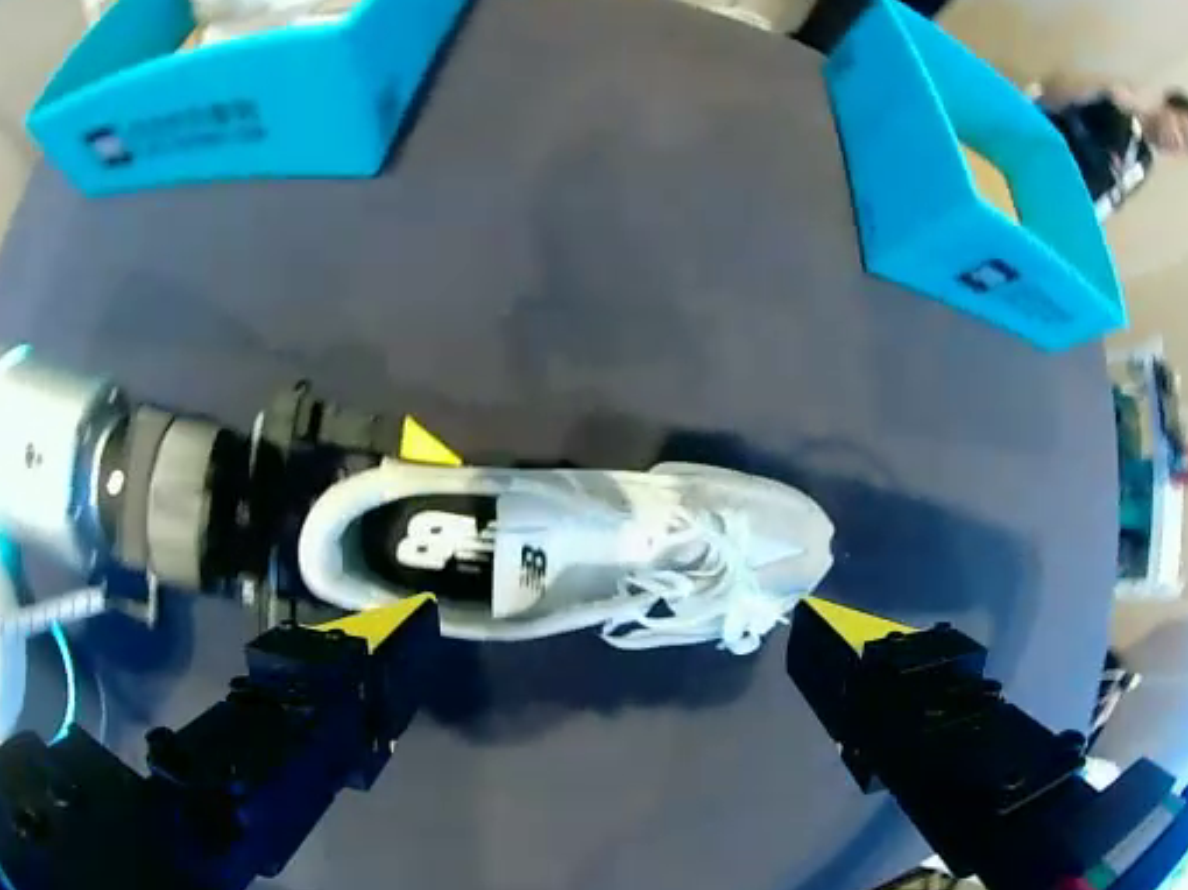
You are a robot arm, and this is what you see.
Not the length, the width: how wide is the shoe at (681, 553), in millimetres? about 71 mm
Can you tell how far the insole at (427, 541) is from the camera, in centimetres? about 23.1 cm
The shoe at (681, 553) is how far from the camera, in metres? about 0.223 m
